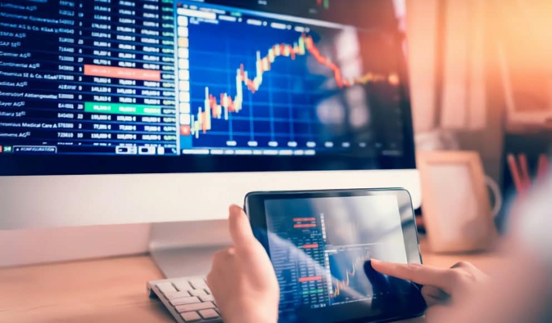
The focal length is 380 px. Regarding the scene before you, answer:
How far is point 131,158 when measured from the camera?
0.52 meters

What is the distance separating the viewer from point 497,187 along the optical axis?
1056 mm

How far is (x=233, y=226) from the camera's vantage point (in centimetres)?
40

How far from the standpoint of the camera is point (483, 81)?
1.17 meters

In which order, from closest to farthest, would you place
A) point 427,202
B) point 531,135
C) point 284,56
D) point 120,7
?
point 120,7 < point 284,56 < point 427,202 < point 531,135

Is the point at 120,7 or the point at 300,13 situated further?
the point at 300,13

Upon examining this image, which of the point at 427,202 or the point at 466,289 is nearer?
the point at 466,289

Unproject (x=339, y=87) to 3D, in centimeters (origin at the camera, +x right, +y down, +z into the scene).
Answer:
(12, -14, 69)

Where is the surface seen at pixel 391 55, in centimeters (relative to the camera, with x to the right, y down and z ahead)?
(23, -21, 76)

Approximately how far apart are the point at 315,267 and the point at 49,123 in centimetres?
38

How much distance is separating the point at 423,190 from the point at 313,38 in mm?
411

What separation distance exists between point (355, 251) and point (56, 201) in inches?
15.0

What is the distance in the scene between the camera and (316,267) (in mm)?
430

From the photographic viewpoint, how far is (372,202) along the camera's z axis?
51 centimetres

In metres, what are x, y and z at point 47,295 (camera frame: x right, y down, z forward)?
(-0.30, 0.18, 0.50)

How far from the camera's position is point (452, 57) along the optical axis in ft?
3.81

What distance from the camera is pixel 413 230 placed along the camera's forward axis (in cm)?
52

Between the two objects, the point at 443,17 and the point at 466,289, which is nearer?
the point at 466,289

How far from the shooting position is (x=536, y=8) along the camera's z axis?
111 cm

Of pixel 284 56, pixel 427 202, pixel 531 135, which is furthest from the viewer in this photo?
pixel 531 135

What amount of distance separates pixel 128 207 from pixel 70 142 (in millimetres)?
113

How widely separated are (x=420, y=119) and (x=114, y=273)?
92cm

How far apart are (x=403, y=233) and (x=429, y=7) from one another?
0.92 m
